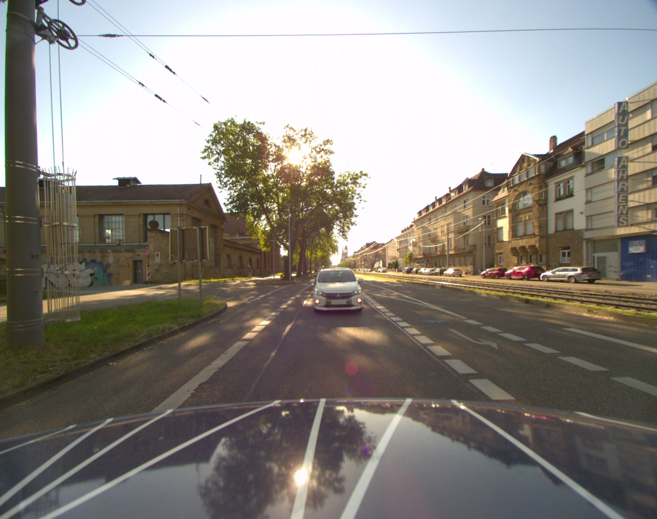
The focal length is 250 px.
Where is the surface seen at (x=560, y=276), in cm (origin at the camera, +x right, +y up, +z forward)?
(2178, -170, 2455)

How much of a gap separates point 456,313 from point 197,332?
8.03m

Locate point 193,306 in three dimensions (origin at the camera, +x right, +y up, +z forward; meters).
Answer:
(-5.02, -1.74, 9.21)

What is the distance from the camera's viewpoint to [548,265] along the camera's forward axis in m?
31.1

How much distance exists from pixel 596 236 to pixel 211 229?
4126cm

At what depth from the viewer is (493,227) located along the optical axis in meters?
47.3

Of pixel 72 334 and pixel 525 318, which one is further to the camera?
pixel 525 318

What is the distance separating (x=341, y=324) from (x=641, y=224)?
30.3 m

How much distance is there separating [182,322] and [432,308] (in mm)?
8391

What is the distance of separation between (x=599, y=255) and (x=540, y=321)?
2817 cm

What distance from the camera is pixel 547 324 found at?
666 cm

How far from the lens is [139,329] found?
6.08 metres

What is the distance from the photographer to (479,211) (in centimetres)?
4738

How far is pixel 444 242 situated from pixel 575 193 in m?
31.5

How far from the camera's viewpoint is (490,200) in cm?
4779

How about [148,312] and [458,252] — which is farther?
[458,252]

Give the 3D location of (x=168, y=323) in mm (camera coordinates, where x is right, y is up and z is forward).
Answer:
(-4415, -1754, 6774)

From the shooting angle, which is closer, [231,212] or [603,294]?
[603,294]

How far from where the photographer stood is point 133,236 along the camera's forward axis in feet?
81.4

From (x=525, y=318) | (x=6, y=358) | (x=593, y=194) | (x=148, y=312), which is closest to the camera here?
(x=6, y=358)

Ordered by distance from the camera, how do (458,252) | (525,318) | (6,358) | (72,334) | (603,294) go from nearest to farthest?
(6,358) → (72,334) → (525,318) → (603,294) → (458,252)

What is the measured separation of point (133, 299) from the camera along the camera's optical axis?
11368 millimetres

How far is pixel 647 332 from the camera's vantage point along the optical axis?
5647 millimetres
